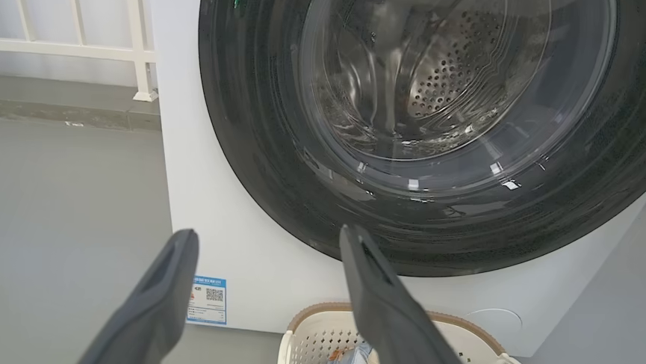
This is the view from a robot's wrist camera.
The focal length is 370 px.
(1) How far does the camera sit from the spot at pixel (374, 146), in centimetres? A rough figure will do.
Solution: It's roughly 44 centimetres from the lens.
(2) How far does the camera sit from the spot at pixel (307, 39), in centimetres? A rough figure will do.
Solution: 35 centimetres from the camera.
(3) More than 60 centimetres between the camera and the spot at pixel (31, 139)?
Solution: yes
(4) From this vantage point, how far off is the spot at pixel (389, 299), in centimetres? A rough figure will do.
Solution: About 8 centimetres.
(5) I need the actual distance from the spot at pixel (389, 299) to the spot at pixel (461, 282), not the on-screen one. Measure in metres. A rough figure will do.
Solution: Around 0.48 metres.
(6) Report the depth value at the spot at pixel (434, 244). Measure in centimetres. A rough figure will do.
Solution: Maybe 44 centimetres.
